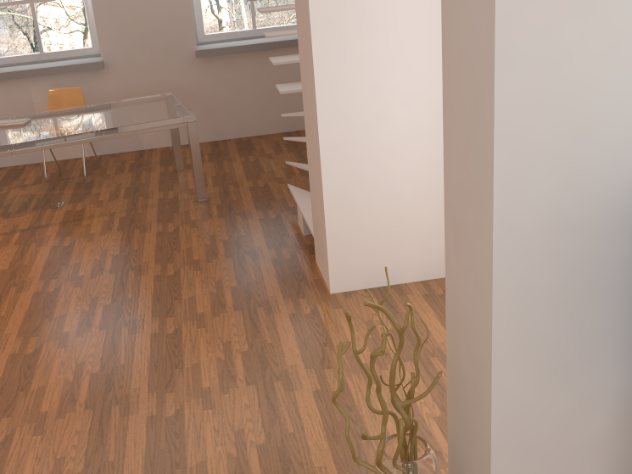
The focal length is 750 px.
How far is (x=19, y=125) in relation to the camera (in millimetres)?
6207

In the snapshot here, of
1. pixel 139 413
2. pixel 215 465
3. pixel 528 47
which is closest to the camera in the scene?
pixel 528 47

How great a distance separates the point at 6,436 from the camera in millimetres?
3486

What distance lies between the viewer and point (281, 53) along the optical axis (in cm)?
792

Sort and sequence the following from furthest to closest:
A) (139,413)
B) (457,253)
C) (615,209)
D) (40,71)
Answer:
(40,71)
(139,413)
(457,253)
(615,209)

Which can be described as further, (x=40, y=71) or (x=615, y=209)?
(x=40, y=71)

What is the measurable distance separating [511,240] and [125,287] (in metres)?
3.50

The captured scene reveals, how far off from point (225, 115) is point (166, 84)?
2.32 feet

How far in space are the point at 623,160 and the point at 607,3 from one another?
0.37 meters

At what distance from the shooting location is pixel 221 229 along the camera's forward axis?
5713 millimetres

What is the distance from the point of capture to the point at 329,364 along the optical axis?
3884mm

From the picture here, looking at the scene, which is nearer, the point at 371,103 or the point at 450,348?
the point at 450,348

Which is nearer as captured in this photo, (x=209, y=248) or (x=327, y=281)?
(x=327, y=281)

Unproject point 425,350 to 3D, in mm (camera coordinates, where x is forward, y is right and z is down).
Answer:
(3945, 561, 585)

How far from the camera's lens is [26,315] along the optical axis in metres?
4.60

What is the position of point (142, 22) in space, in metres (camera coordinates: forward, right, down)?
(7.54, -1.78, -2.20)

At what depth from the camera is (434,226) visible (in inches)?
180

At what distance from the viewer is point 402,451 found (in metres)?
2.38

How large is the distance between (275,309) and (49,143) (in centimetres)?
250

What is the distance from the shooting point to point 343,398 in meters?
3.60

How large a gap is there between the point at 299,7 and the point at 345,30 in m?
0.39

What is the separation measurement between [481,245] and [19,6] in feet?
29.0

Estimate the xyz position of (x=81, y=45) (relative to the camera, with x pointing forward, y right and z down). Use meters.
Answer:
(9.48, -3.02, -2.48)
